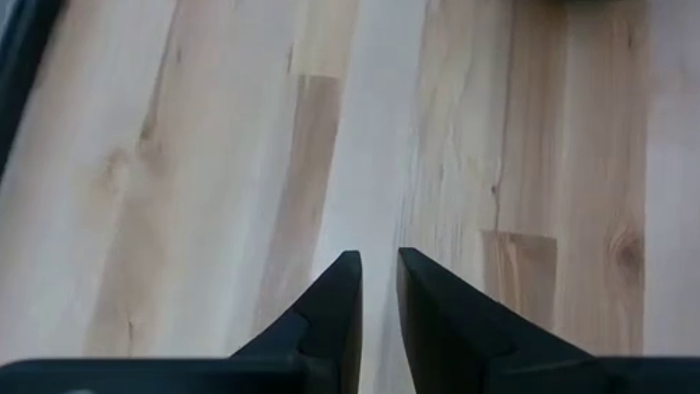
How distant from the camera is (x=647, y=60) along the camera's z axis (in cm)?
26.6

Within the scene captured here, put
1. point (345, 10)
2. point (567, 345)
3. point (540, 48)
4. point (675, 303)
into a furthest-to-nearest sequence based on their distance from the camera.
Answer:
point (345, 10) → point (540, 48) → point (675, 303) → point (567, 345)

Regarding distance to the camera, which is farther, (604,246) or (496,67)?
(496,67)

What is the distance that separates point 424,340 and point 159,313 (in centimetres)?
22.4

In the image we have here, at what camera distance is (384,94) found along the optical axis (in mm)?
282

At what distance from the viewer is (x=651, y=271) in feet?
0.788

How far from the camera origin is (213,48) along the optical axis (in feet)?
0.998

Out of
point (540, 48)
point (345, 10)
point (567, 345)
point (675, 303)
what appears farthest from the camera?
point (345, 10)

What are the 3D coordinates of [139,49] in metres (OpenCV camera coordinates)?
(-0.149, -0.104, 0.311)

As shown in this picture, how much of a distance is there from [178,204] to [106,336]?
0.089 meters

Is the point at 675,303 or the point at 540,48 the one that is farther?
the point at 540,48

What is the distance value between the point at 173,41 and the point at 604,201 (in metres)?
0.291

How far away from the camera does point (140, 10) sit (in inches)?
12.57

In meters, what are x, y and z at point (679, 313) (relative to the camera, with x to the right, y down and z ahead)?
(0.167, 0.059, 0.234)

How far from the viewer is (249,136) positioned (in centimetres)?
28.6

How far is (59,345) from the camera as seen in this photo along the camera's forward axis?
26.8cm

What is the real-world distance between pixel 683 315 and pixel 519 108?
13.7cm

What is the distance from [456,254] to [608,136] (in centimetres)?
11.0

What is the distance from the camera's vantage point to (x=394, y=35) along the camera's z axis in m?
0.290

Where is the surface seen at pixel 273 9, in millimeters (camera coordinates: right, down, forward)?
(-53, -129, 306)

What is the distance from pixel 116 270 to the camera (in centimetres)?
27.5

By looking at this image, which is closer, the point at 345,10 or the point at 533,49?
the point at 533,49

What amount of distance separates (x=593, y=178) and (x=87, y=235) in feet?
1.006
